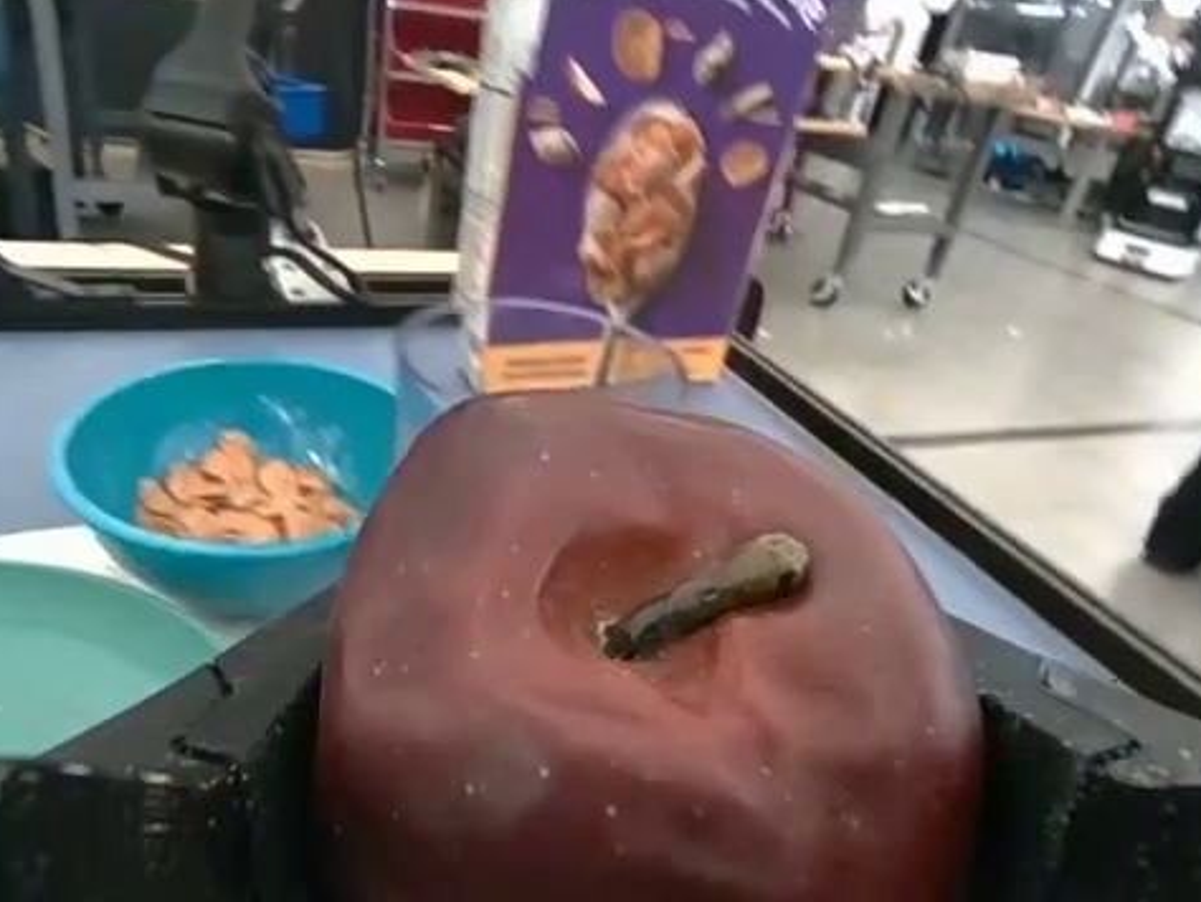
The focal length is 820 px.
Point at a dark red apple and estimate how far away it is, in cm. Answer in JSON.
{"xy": [743, 766], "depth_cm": 5.9}
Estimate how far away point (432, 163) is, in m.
3.51
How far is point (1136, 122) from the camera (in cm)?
430.5
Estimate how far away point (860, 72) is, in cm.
303.3
